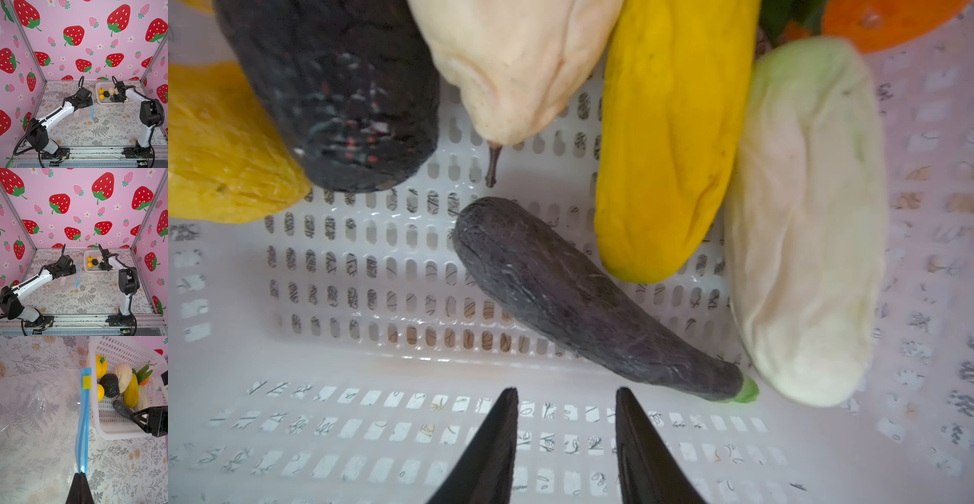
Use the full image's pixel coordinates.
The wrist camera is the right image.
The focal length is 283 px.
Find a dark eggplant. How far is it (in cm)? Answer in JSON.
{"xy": [582, 305], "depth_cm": 11.4}
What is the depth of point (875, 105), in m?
0.095
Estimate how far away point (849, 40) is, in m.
0.096
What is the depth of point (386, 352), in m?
0.151
